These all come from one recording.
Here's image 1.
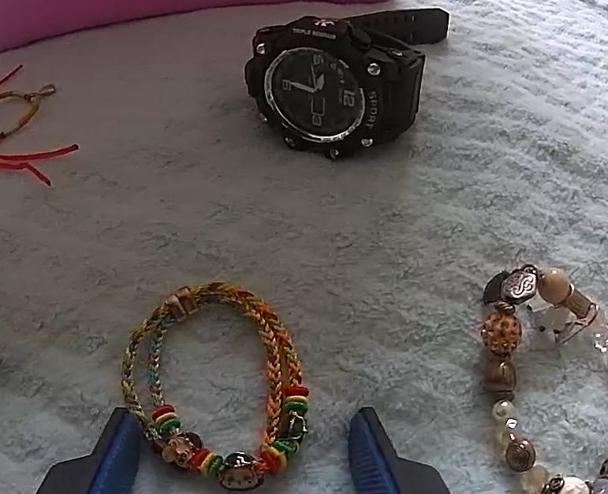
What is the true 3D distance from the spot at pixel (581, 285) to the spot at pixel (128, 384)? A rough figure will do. 14 centimetres
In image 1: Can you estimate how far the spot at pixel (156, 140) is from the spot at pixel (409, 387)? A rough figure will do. 14 centimetres
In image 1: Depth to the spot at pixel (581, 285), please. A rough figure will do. 14 centimetres
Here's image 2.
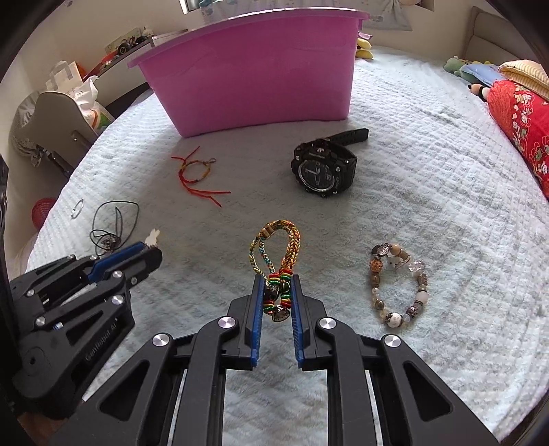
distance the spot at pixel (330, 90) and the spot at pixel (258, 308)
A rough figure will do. 30 centimetres
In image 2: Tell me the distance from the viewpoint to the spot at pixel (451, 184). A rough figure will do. 20 centimetres
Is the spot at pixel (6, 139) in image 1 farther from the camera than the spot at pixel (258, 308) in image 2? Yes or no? yes
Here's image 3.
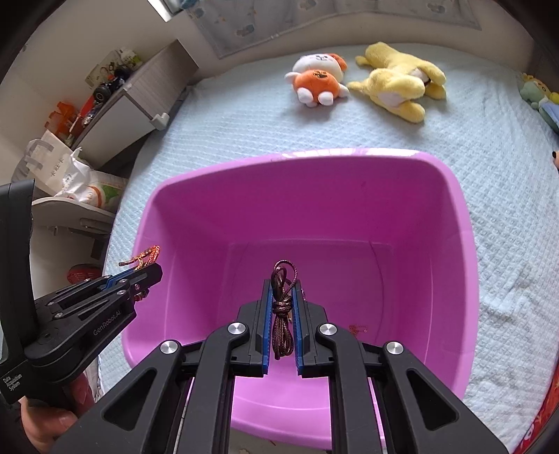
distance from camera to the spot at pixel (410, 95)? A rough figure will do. 31 centimetres
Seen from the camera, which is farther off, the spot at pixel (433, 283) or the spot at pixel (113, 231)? the spot at pixel (113, 231)
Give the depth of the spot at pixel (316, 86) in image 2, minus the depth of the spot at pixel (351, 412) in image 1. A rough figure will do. 13 centimetres
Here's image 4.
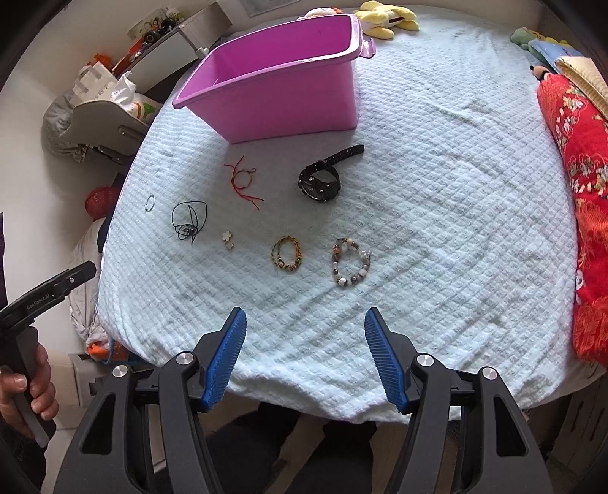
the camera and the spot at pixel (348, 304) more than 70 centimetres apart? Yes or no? no
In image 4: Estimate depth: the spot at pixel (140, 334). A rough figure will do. 44 centimetres
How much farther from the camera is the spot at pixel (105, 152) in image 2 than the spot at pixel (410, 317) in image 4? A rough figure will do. 12 centimetres
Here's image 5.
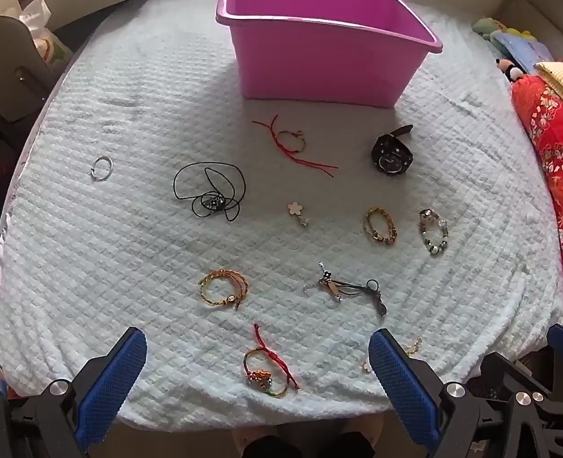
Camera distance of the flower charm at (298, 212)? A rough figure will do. 39 centimetres
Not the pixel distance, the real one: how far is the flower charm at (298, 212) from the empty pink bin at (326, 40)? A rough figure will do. 26 centimetres
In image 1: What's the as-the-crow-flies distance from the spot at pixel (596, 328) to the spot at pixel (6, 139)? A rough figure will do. 26 centimetres
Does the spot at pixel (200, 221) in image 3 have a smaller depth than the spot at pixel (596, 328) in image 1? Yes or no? no
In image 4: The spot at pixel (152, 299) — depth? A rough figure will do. 45 centimetres
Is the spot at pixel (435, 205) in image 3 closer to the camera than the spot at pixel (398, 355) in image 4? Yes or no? no
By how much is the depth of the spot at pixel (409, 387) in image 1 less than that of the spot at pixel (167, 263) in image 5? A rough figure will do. 23 centimetres
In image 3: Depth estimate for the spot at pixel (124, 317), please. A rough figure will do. 10 centimetres
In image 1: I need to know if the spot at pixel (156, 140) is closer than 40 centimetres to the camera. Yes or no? yes
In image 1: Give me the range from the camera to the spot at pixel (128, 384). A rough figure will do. 12 centimetres
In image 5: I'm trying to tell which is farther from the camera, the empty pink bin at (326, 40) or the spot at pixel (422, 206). the spot at pixel (422, 206)
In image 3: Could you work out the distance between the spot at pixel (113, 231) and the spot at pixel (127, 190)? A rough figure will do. 15 centimetres
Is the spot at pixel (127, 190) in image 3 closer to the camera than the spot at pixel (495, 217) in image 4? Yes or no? no
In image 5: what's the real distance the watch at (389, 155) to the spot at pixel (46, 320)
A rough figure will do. 60 centimetres
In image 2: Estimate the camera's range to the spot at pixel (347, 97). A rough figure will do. 26 centimetres
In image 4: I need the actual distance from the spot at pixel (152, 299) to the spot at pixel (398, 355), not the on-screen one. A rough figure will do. 54 centimetres
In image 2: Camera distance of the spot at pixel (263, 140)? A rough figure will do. 28 centimetres
